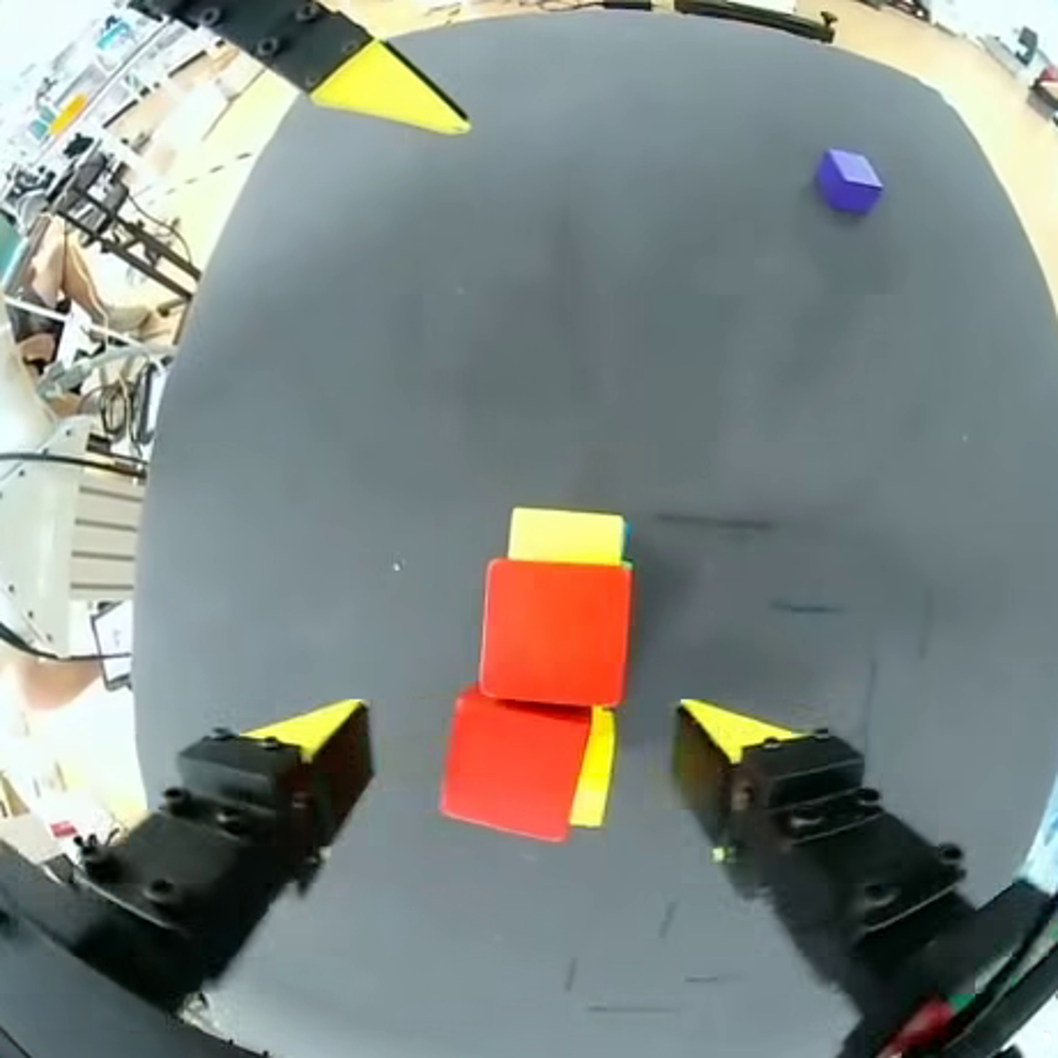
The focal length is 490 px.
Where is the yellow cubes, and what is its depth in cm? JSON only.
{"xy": [566, 537], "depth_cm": 13.0}
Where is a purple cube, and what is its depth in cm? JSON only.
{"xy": [847, 178], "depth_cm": 18.0}
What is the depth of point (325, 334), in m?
0.249
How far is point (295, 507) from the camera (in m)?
0.241
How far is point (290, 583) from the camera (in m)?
0.238
